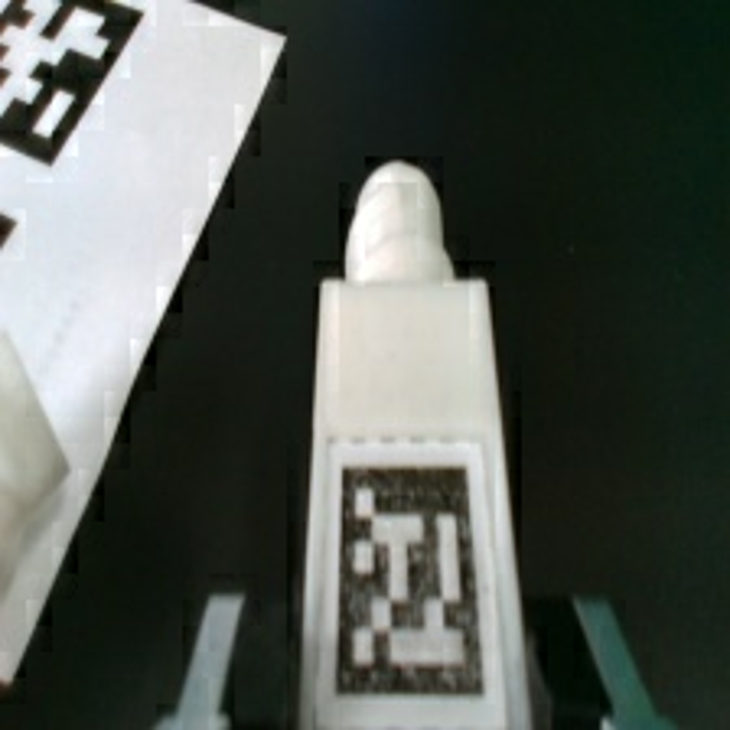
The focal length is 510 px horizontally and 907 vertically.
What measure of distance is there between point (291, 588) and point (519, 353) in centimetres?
6.3

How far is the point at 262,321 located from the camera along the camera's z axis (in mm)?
131

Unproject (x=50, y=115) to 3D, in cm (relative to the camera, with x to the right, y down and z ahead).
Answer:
(-9.9, -4.2, 16.0)

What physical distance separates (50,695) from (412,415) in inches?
3.08

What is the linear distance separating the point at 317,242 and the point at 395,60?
0.054 metres

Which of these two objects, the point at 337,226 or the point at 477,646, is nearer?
the point at 477,646

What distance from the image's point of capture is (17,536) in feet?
0.323

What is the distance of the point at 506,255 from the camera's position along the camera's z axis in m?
0.139

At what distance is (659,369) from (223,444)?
0.343 ft

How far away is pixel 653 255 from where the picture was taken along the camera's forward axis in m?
0.139

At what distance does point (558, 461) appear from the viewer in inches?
4.58

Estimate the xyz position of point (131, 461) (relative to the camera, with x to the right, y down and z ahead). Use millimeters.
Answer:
(-54, 13, 116)

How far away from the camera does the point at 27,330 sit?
0.129 m

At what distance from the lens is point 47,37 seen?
0.573 feet

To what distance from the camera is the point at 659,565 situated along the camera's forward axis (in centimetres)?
10.8

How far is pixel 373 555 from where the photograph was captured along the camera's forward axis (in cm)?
6.4

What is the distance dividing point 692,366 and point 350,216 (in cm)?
9.0

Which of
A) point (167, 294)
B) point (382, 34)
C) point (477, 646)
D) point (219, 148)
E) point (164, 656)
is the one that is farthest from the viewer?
point (382, 34)

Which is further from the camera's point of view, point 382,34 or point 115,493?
point 382,34

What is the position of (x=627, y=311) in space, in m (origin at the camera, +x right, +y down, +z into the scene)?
(0.066, -0.007, 0.132)

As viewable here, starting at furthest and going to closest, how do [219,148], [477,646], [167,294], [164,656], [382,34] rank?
[382,34], [219,148], [167,294], [164,656], [477,646]

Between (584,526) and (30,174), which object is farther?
(30,174)

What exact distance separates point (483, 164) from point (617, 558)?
0.074 meters
